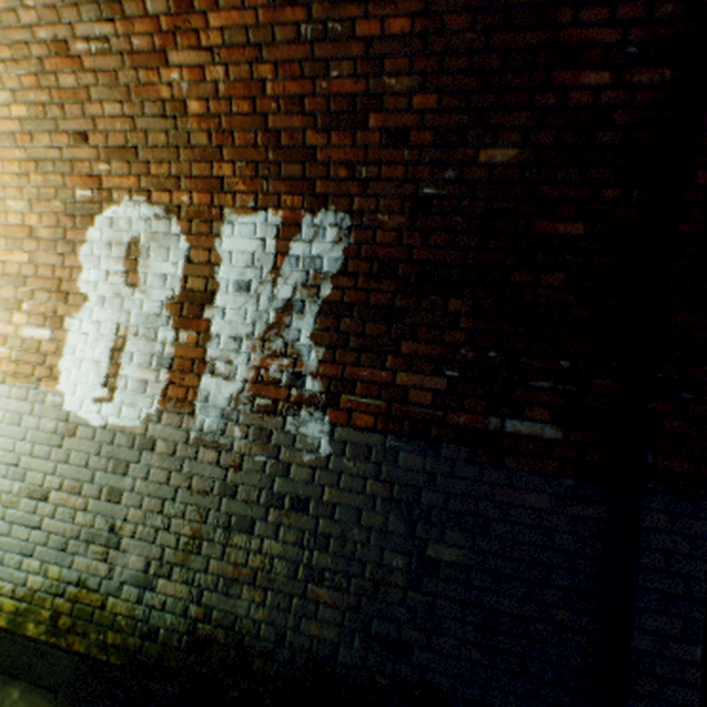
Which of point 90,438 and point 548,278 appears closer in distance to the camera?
point 548,278

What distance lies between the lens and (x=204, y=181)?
12.9ft

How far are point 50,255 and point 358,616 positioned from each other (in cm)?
327

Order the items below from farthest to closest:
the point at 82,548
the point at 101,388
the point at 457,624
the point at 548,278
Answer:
1. the point at 101,388
2. the point at 82,548
3. the point at 548,278
4. the point at 457,624

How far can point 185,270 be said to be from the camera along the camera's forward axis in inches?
159

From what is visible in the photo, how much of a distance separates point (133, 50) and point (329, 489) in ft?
9.66

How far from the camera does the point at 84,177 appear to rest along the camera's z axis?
13.6 ft

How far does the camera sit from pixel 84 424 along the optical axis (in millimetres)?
3984

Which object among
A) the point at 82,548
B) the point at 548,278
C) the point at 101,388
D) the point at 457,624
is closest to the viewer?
the point at 457,624

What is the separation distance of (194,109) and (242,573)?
9.42 feet

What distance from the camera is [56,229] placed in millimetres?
4270

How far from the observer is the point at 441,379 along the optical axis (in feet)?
11.8

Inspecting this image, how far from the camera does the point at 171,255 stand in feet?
13.3

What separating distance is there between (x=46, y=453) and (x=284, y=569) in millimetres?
1874

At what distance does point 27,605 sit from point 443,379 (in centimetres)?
304

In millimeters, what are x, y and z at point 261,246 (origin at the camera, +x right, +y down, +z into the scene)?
(-607, -687, 3904)

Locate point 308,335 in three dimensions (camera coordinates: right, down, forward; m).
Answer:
(-0.29, -0.11, 3.79)

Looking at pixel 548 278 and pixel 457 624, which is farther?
pixel 548 278

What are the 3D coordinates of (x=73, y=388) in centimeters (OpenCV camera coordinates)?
(-197, 25, 407)

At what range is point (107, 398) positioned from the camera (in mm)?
3999

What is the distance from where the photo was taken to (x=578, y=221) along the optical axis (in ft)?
11.3

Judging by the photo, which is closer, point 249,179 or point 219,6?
point 219,6

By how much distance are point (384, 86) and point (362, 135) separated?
29 centimetres
